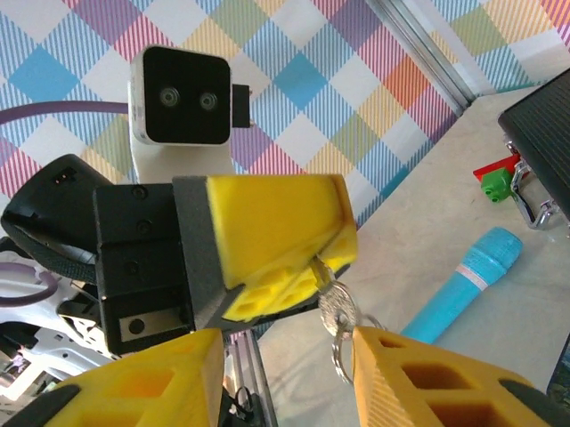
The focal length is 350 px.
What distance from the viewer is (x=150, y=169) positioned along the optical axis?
0.17 m

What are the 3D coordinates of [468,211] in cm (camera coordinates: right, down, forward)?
(28.0, -0.5, 51.7)

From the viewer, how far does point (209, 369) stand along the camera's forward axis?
0.08 metres

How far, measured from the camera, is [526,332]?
33.5cm

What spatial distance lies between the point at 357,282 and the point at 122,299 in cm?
51.7

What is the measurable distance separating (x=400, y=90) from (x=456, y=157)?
0.769 ft

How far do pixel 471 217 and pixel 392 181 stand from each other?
0.33 meters

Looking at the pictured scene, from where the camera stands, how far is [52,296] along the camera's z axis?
0.29m

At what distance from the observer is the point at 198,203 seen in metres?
0.11

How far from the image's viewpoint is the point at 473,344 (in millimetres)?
367

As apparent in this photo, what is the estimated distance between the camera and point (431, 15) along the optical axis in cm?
69.6

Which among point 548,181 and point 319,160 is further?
point 319,160

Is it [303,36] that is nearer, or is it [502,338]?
[502,338]

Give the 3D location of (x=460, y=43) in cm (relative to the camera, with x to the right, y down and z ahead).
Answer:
(36.2, -34.5, 69.6)

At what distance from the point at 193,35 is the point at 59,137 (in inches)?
12.89

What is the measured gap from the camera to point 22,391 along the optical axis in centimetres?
80.5
